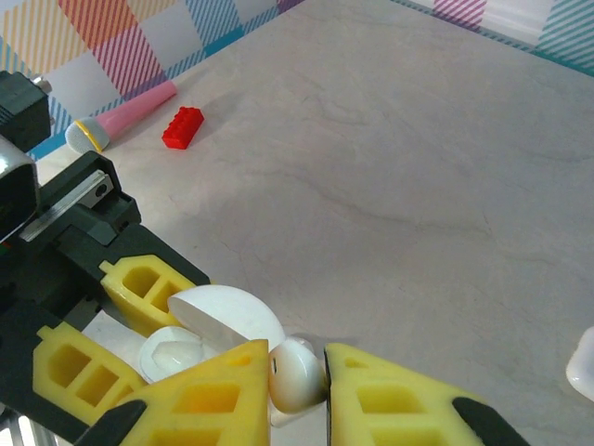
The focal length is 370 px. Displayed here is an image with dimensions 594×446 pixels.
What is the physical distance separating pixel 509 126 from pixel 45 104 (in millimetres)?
469

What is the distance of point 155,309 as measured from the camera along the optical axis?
0.13 meters

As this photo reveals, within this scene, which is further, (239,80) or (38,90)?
(239,80)

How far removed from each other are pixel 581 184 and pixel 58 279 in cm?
45.3

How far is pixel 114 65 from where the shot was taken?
598 mm

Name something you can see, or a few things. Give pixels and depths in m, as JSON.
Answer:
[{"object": "white earbud", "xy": [295, 373], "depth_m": 0.080}]

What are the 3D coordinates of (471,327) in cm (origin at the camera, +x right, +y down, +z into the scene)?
(15.5, 9.0, 31.5)

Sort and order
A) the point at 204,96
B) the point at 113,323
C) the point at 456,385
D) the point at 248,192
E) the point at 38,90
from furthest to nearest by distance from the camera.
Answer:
the point at 204,96
the point at 248,192
the point at 113,323
the point at 456,385
the point at 38,90

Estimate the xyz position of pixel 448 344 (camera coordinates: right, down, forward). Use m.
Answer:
(0.134, 0.103, 0.311)

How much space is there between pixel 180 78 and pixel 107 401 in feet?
1.94

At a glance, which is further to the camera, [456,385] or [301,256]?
[301,256]

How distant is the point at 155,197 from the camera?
1.539ft

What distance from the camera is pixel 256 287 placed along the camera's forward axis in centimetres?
37.4

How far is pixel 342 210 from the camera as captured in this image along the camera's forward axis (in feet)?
1.33

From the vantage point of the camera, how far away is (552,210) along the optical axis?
1.179 ft

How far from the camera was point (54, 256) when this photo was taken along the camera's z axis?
0.13 metres

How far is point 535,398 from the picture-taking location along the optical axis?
0.28 m

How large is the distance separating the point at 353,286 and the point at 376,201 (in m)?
0.10
